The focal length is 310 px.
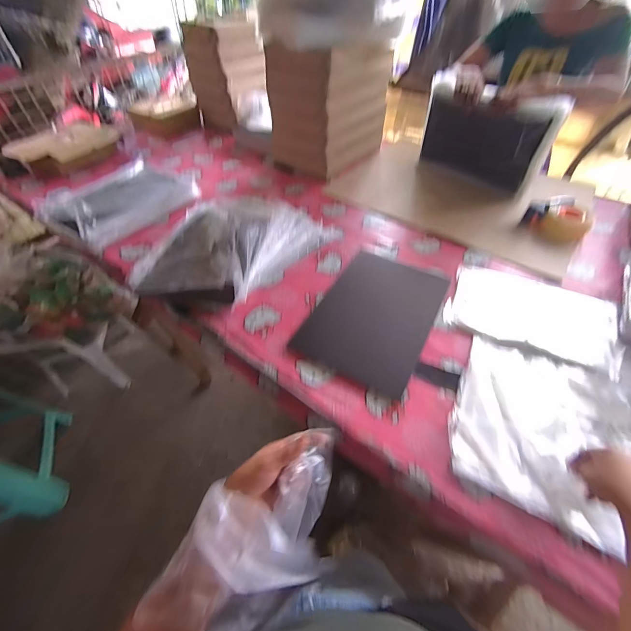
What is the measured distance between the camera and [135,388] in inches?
59.85

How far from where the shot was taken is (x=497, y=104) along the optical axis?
92.7cm

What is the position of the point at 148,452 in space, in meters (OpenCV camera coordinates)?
(-0.781, 0.641, 1.460)

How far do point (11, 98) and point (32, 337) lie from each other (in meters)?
0.965

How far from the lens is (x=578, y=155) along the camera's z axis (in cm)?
149.7

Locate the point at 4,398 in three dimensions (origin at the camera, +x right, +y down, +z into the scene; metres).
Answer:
(-1.345, 0.359, 1.350)

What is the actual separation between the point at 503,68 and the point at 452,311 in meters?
1.119

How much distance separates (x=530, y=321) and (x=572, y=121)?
129.7cm

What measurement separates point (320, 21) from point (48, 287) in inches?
51.52

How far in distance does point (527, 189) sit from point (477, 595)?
4.054 ft

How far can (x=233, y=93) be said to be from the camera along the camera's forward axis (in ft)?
4.287

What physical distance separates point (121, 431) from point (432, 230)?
158.1cm

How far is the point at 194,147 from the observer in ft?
4.308

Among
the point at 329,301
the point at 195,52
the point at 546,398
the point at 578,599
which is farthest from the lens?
the point at 195,52

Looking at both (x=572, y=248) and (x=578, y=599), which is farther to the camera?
(x=572, y=248)

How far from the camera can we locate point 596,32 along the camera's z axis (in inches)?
39.55

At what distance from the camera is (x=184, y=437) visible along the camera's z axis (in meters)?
1.498

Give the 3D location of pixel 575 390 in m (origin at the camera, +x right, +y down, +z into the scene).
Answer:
(0.487, 0.140, 0.585)

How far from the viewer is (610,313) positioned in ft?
2.299

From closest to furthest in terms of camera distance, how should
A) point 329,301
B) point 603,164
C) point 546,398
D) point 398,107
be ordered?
point 546,398, point 329,301, point 603,164, point 398,107

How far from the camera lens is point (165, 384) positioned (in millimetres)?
1534

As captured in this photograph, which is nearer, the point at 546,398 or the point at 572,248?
the point at 546,398

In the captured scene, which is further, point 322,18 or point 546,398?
point 322,18
